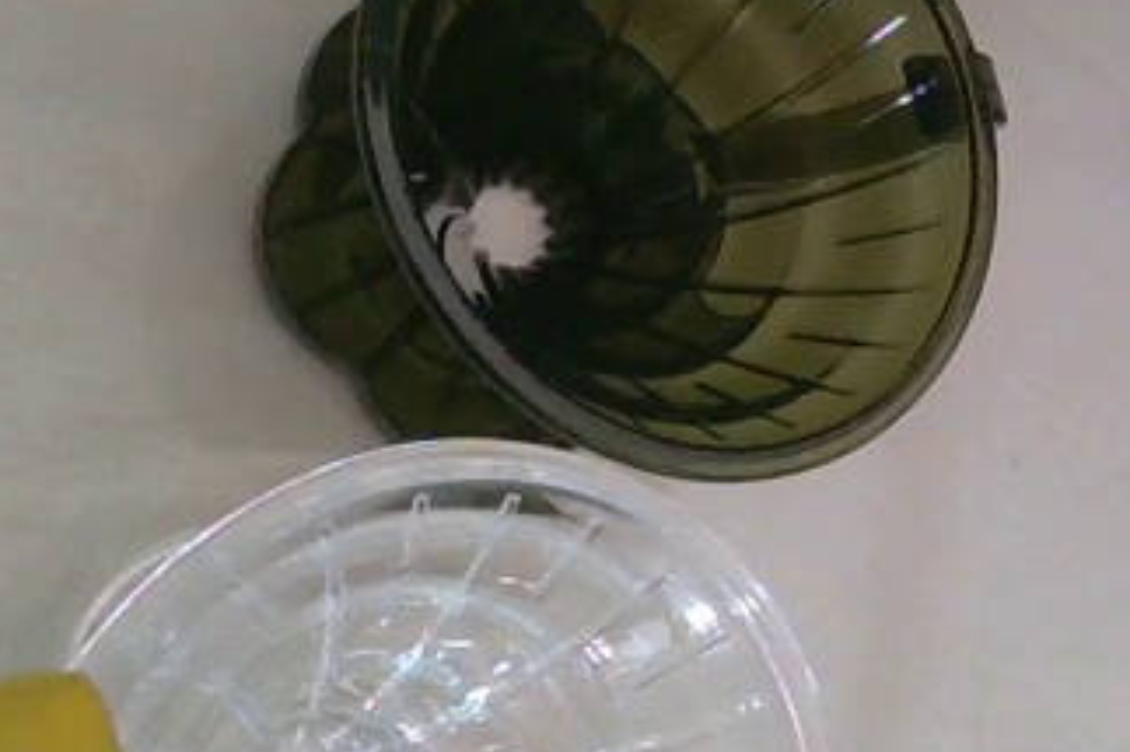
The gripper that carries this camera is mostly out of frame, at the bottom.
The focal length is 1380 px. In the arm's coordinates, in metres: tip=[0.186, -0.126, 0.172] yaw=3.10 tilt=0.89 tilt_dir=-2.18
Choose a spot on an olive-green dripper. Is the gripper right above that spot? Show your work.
Olive-green dripper: pixel (680, 127)
Where the gripper would land: (236, 670)
Gap right in the picture ≈ 0.065 m
Gap up in the picture ≈ 0.095 m
Picture right, in the arm's axes = (cos(yaw), sin(yaw)) = (cos(3.10), sin(3.10)) = (-0.999, 0.042)
Picture up, in the arm's axes = (-sin(yaw), cos(yaw)) = (-0.042, -0.999)
Move = gap right × picture right + gap up × picture up = 0.065 × (-0.999, 0.042) + 0.095 × (-0.042, -0.999) = (-0.069, -0.092) m
Goal = tip + move = (0.186, -0.126) + (-0.069, -0.092) = (0.117, -0.218) m
Distance to move = √((-0.069)² + (-0.092)²) = 0.115 m
Lined up (within 0.02 m)? 0.115 ≥ 0.02, so no
